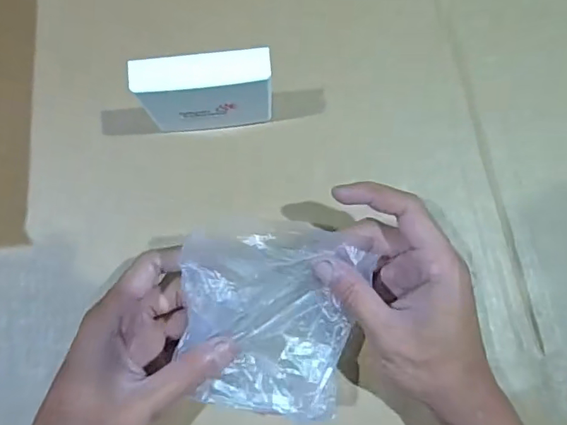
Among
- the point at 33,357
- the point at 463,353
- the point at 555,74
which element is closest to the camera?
the point at 463,353

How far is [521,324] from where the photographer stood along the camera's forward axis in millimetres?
357

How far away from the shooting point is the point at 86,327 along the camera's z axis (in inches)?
11.28

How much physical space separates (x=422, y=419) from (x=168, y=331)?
0.579ft

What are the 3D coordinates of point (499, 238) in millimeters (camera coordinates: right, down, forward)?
(160, 18, 367)

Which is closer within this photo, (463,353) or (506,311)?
(463,353)

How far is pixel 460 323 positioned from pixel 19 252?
0.981ft

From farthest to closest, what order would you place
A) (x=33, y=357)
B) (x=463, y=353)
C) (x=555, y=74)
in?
(x=555, y=74) > (x=33, y=357) > (x=463, y=353)

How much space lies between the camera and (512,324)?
0.357m

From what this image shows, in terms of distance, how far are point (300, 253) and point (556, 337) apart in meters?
0.200

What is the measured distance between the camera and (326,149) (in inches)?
15.36

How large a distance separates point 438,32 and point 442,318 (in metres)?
0.237

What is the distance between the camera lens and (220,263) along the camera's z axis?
0.282 meters

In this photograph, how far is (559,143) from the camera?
37.5cm

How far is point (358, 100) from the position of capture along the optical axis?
15.37 inches

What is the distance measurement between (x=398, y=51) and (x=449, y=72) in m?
0.045

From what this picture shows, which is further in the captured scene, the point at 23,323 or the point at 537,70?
the point at 537,70

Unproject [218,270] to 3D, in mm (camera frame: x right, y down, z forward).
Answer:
(-37, 32, 280)

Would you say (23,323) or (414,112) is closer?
(23,323)

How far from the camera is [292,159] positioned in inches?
15.40

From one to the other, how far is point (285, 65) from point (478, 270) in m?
0.218

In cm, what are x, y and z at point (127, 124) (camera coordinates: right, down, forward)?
(-12.0, -6.8, 36.1)

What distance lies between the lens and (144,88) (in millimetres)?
281
